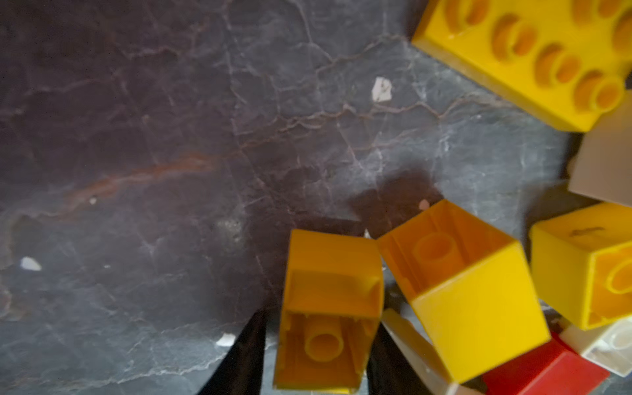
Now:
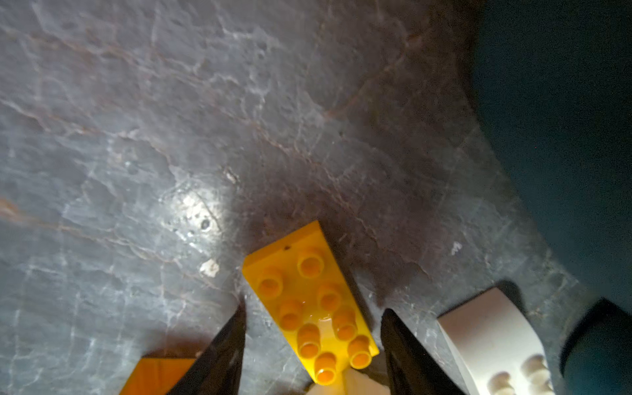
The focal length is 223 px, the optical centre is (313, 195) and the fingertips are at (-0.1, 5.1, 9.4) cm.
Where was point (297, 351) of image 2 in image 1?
[536, 91]
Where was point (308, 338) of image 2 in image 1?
[562, 52]
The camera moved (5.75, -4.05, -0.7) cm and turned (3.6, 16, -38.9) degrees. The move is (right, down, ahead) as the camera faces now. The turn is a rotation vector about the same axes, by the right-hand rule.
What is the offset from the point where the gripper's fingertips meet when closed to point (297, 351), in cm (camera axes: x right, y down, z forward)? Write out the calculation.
Match in image 1: (536, 91)
Lens distortion: small
With the camera's turn undone = (536, 91) rotated by (-3.6, -16, 38.9) degrees = (446, 236)
Parallax in x = 446 - 297 = 149 px
Pixels from centre = 446 - 313 = 133 px
Depth = (focal length × move right - pixels from centre × move ahead) / parallax = (223 × 5.75 - 133 × (-0.7)) / 149 = (1282.25 - (-93.1)) / 149 = 1375.35 / 149 = 9.2 cm
Right of the camera ≈ -0.7 cm
Down from the camera ≈ 6.0 cm
From the fingertips = (right, down, depth) - fingertips = (-0.7, 6.0, 9.2) - (-0.1, 5.1, 9.4) = (-0.6, 0.9, -0.2) cm
Between the fingers? yes
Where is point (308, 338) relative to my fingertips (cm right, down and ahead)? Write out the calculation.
Match in image 1: (562, 52)
Lens distortion: small
With the camera's turn undone = (562, 52) rotated by (-3.6, -16, 38.9) degrees = (473, 224)
Parallax in x = 473 - 308 = 165 px
Pixels from centre = 473 - 313 = 160 px
Depth = (focal length × move right - pixels from centre × move ahead) / parallax = (223 × 5.75 - 160 × (-0.7)) / 165 = (1282.25 - (-112)) / 165 = 1394.25 / 165 = 8.4 cm
Right of the camera ≈ -0.2 cm
Down from the camera ≈ 5.1 cm
From the fingertips = (right, down, depth) - fingertips = (-0.2, 5.1, 8.4) - (-0.1, 5.1, 9.4) = (-0.1, 0.0, -1.0) cm
Between the fingers? yes
